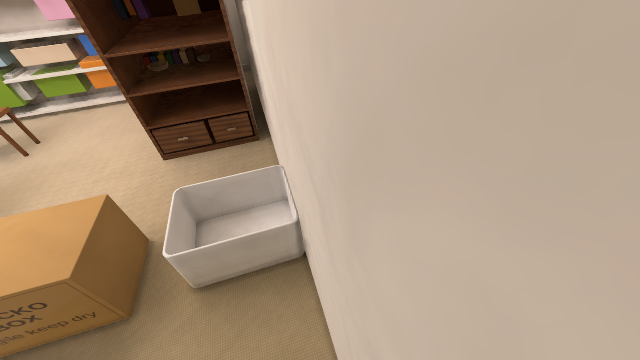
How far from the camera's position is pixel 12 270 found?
1091mm

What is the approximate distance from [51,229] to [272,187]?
1155 mm

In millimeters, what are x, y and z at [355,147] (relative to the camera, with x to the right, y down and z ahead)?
(36, -33, 252)

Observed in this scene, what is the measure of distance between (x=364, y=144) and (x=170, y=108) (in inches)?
106.21

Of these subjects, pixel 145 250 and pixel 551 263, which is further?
pixel 145 250

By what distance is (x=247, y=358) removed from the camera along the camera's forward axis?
3.924 feet

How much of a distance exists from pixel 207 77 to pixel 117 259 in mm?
1522

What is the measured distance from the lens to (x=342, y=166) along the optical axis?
314 millimetres

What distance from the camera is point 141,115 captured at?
209.8 cm

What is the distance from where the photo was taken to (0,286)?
103.9cm

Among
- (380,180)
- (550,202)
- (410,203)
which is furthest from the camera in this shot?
(380,180)

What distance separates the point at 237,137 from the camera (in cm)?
243.8

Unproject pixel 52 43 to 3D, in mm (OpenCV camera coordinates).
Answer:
(-3083, -1573, 2891)

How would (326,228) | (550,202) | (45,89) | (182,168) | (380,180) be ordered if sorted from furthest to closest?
(45,89) > (182,168) > (326,228) > (380,180) > (550,202)

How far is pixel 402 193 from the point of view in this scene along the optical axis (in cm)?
18.1

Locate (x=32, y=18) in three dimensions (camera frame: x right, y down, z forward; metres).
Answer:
(-3.261, -1.832, 2.845)

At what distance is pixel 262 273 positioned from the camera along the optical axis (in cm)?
150.5

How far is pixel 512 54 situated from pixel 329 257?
587 mm

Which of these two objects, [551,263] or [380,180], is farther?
[380,180]

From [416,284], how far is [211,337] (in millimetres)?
1434

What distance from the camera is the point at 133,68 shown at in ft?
7.12

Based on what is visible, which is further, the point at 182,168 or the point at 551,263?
the point at 182,168

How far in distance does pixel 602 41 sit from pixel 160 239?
2.08 m
